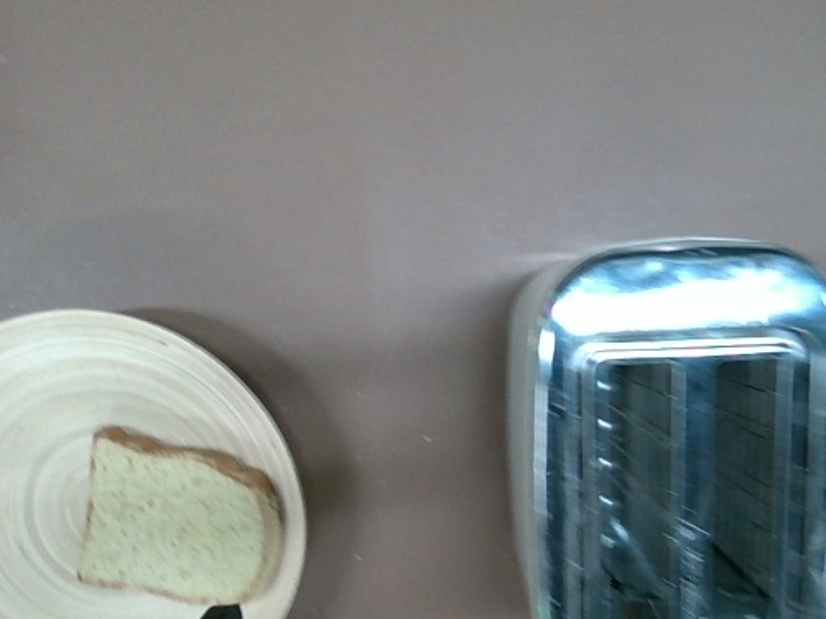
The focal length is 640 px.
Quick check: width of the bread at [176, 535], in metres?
roughly 0.145m
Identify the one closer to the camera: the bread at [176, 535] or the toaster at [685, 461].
the toaster
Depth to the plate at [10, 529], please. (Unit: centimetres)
roughly 47.9cm
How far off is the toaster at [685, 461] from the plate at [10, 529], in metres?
roughly 0.491m
